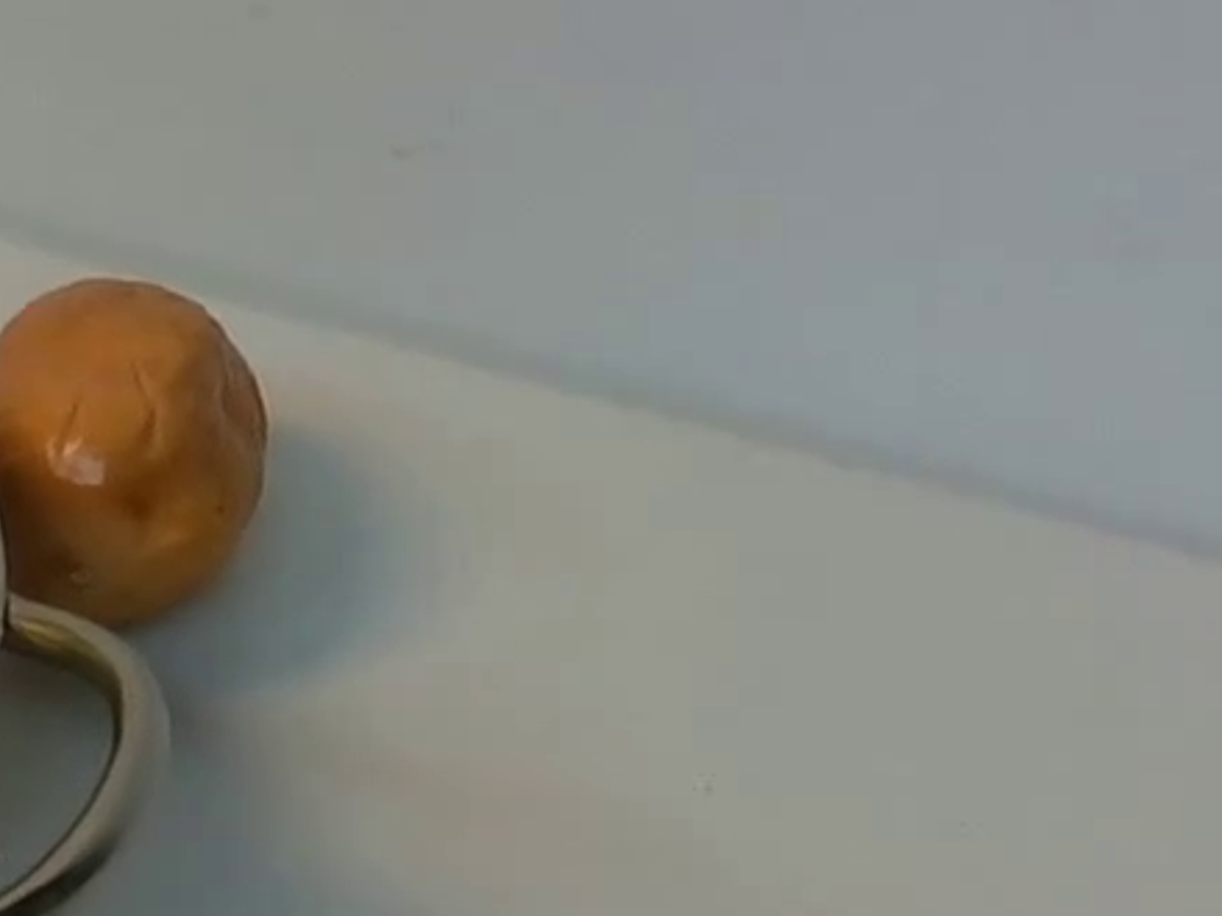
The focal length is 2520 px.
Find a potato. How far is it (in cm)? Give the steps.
Pixel: (115, 410)
Edge pixels: (84, 282), (168, 611)
Size in pixels = √((168 - 84)² + (611 - 282)²) = 340 px
Actual size ≈ 7.1 cm
Distance from the camera = focal length · actual size / size in pixels = 2520 · 7.1 / 340 = 52.6 cm
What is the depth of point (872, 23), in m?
0.556
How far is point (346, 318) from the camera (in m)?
0.636
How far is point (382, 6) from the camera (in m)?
0.583
